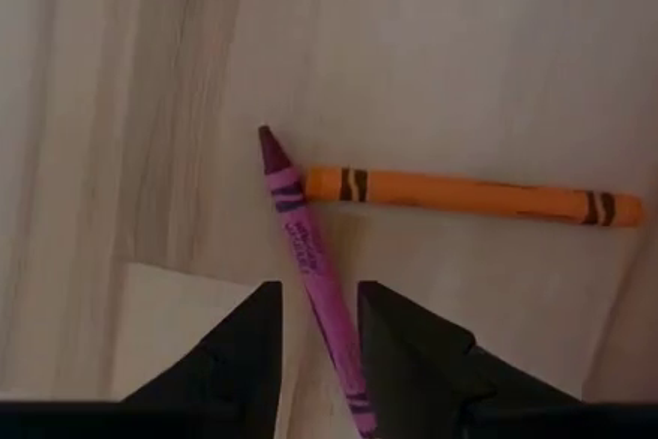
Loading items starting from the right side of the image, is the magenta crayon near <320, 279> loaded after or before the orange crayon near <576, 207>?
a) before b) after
b)
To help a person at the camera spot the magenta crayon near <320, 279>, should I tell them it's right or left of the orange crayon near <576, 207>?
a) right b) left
b)
